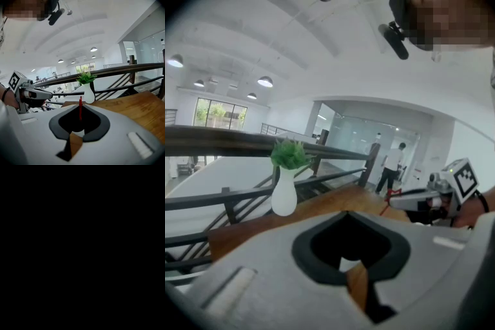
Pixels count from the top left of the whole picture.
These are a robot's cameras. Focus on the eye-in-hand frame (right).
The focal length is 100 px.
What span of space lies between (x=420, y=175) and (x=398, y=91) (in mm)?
2295

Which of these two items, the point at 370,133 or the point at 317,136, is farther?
the point at 317,136

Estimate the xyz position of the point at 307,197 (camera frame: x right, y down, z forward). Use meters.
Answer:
(-0.507, 0.729, 2.128)

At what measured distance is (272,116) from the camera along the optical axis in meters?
4.97

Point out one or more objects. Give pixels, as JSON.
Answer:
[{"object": "person", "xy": [393, 169]}]

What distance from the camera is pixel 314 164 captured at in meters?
2.65

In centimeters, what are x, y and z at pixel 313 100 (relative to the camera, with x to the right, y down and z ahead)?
(-58.8, -213.1, 286.7)

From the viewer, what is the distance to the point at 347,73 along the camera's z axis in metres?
1.90

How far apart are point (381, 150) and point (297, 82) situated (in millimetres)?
4464

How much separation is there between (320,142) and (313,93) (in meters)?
1.63

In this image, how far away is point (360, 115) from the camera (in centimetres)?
373.5

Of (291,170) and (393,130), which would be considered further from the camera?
(393,130)

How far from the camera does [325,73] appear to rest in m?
2.35

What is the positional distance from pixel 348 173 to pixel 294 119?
3557 millimetres

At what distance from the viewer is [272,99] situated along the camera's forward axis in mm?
4601

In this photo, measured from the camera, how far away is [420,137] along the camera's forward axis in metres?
2.46

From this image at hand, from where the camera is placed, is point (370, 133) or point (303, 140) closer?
point (303, 140)

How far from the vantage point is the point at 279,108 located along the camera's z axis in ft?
14.63
